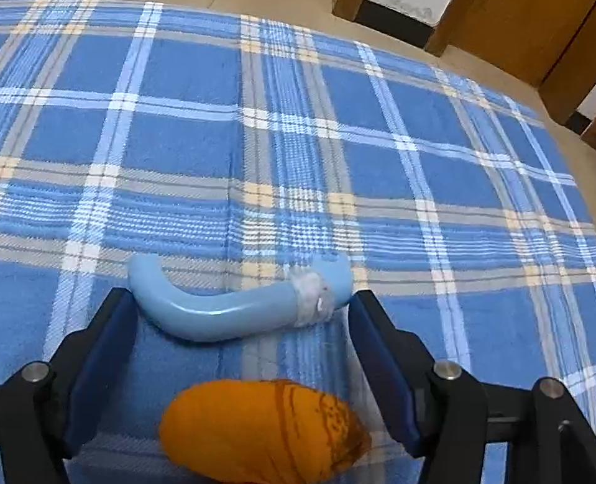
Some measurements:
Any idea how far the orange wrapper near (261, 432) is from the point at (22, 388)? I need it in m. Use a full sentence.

The real-world distance between the orange wrapper near (261, 432) and the point at (22, 388) is approximately 0.059 m.

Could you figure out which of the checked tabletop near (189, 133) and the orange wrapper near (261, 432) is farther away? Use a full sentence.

Between the checked tabletop near (189, 133) and the orange wrapper near (261, 432), the object deeper in the scene is the checked tabletop.

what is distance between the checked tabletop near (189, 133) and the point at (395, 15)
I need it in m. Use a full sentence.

Measured point to point, the checked tabletop near (189, 133) and the point at (395, 15) are 1.622 m apart.

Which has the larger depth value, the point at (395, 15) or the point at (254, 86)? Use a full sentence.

Measured from the camera, the farther of the point at (395, 15) and the point at (254, 86) is the point at (395, 15).

